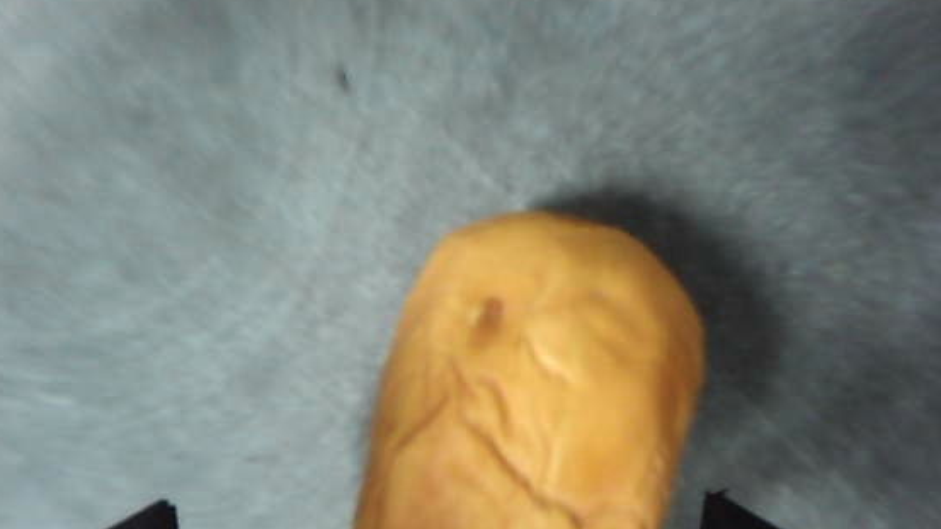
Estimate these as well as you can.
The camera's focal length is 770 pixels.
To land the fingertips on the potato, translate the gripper 0.9 cm to the right, 1.9 cm up and 1.8 cm back.
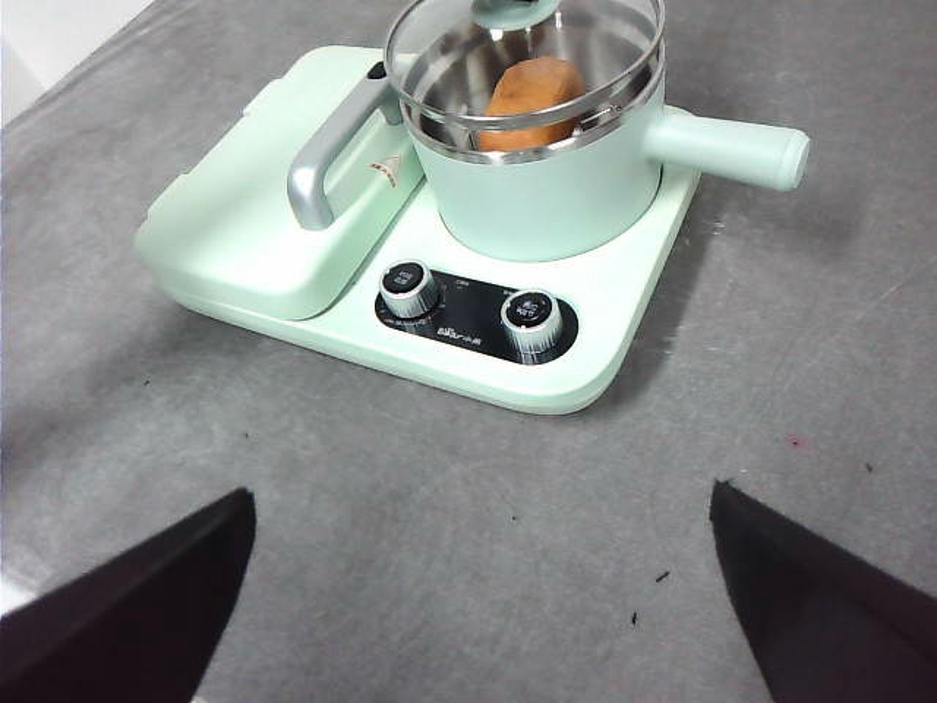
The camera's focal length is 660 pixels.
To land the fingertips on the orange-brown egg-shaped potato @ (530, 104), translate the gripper 2.8 cm to the right, 6.6 cm up and 29.4 cm forward.
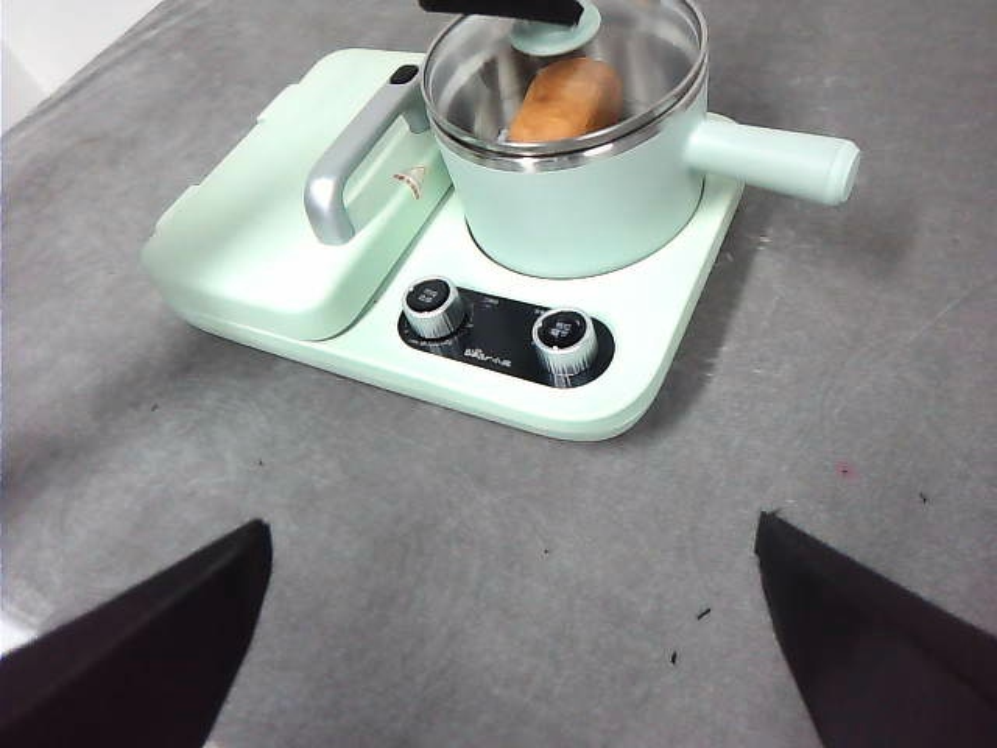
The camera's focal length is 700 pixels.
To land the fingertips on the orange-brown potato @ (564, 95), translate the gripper 2.9 cm to the right, 7.3 cm up and 30.2 cm forward.
